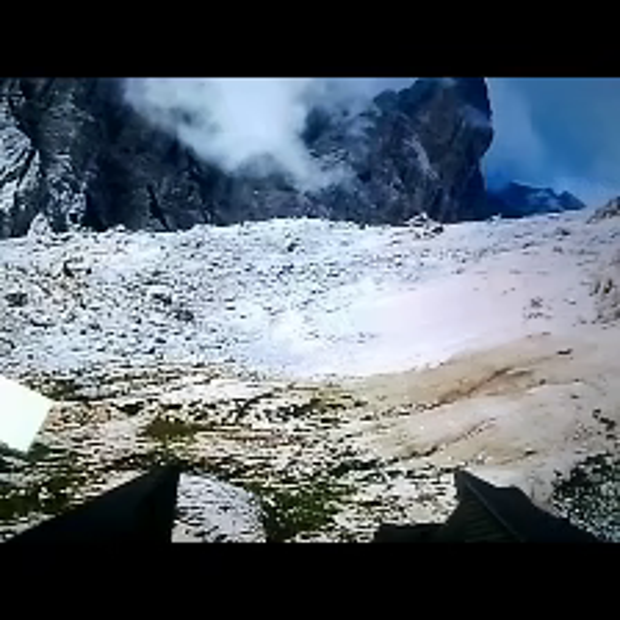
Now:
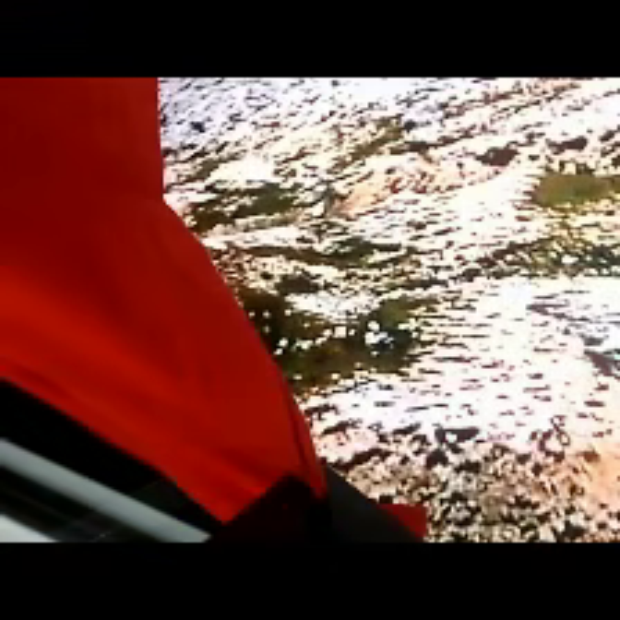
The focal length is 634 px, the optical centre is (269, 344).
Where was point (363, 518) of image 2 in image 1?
on the gripper
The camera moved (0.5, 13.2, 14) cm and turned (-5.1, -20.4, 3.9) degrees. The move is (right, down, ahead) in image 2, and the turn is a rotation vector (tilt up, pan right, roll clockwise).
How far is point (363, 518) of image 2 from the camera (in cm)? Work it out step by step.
Same point in image 1: it moves with the camera, so can't triangulate
Estimated depth ≈ 12.7 cm
